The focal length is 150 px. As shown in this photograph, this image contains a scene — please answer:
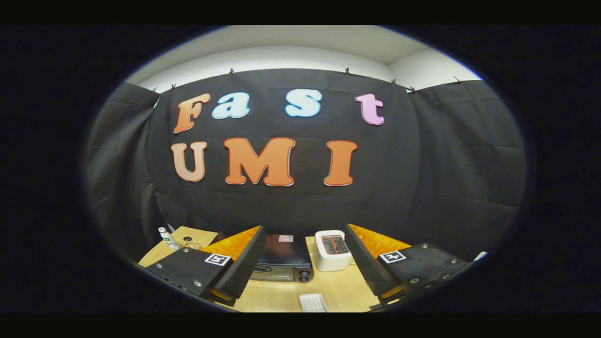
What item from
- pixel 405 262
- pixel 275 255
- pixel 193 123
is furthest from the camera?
pixel 193 123

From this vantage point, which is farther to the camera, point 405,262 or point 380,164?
point 380,164

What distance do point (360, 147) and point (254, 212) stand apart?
0.75 metres

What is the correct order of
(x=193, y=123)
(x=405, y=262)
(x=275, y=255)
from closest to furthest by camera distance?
(x=405, y=262) < (x=275, y=255) < (x=193, y=123)

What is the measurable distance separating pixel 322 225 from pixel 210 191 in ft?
2.35

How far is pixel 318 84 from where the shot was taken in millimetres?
783

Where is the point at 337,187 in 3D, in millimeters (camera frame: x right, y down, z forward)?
(183, 76, 847)

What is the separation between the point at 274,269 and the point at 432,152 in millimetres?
1185

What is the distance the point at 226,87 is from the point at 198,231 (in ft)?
3.65

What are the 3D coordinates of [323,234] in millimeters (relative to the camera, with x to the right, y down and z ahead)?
(84, 311, 647)

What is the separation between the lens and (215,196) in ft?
2.66

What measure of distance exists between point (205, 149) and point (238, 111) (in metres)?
0.33

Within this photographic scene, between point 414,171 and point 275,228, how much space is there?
3.363ft

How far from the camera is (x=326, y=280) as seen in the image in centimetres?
45.8

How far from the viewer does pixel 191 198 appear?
802 mm

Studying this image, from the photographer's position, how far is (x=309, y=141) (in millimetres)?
810

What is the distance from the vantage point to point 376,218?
2.922ft

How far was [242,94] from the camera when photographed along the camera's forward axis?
2.468 ft

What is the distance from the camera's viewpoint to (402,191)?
89.0cm

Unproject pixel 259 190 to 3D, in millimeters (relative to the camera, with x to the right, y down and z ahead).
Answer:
(-251, 99, 823)

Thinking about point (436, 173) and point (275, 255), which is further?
point (436, 173)

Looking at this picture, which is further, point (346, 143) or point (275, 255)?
point (346, 143)

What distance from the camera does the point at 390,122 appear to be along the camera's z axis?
835mm
